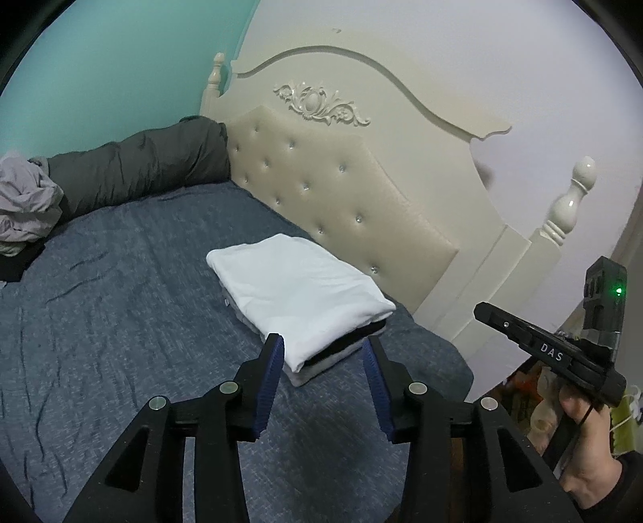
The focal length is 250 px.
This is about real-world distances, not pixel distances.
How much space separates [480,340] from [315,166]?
24.60 inches

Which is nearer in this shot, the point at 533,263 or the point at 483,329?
the point at 533,263

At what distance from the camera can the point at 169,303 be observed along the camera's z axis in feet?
1.50

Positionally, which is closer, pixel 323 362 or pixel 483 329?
pixel 323 362

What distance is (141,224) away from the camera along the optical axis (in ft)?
1.98

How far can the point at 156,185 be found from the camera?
27.13 inches

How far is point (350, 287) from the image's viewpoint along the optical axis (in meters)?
0.45

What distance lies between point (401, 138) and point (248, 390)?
0.58m

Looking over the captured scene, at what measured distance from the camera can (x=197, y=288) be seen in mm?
513

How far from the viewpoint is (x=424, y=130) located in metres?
0.45

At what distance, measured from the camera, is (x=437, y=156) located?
1.496 feet

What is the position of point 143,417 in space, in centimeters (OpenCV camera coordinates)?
(-5.7, 4.4, 5.4)

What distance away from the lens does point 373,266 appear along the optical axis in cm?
64.4

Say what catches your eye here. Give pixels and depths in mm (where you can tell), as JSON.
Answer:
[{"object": "blue bedspread", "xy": [101, 301]}, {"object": "folded white garment", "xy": [297, 285], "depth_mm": 444}, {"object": "cream tufted headboard", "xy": [342, 193], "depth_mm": 625}]

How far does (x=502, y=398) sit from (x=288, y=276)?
1.42 meters

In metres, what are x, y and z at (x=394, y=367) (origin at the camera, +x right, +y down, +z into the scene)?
(0.026, 0.034, 0.089)

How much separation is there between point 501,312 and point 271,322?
11.56 inches

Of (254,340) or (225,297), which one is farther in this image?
(225,297)
